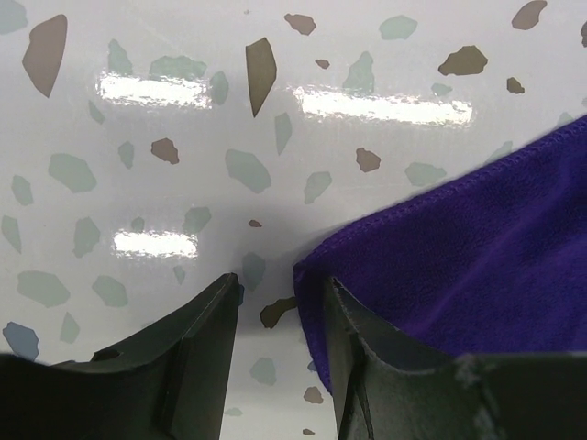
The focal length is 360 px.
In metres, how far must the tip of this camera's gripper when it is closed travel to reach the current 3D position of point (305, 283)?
0.012

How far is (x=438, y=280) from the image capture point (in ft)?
0.517

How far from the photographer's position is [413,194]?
0.149 m

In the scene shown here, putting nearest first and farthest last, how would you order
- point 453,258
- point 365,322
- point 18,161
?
1. point 365,322
2. point 18,161
3. point 453,258

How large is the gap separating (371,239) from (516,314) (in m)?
0.082

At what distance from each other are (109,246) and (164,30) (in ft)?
0.277

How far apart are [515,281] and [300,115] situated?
0.123 meters

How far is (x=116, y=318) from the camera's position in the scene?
0.151m

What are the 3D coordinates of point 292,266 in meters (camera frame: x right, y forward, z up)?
(-0.003, 0.153, -0.018)

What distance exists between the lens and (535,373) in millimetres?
33

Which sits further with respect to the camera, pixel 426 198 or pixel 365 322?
pixel 426 198

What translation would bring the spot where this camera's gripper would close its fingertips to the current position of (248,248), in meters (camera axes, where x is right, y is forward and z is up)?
(-0.013, 0.000, 0.014)

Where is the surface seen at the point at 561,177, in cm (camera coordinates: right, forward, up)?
(11.1, 14.9, 1.9)

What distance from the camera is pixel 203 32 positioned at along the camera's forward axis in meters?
0.126

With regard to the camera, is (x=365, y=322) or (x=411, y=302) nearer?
(x=365, y=322)

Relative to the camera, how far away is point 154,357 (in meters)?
0.068

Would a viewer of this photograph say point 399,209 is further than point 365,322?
Yes

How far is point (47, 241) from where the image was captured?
5.52 inches

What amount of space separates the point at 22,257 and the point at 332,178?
0.128 meters

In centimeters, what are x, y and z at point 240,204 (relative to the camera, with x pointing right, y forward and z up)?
(-2.4, 14.4, 0.7)

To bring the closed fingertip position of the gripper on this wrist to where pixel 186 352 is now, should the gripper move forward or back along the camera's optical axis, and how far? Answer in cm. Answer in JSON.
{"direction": "back", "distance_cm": 7.2}

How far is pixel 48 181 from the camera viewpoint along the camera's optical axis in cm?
13.4

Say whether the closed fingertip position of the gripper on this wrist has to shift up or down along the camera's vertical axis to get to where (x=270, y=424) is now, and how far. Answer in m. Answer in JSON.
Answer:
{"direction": "down", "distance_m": 0.074}

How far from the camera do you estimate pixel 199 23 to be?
125mm

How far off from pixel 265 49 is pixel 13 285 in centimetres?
13.7

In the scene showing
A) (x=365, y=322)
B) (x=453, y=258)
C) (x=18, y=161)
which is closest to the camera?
(x=365, y=322)

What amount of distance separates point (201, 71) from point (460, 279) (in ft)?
0.451
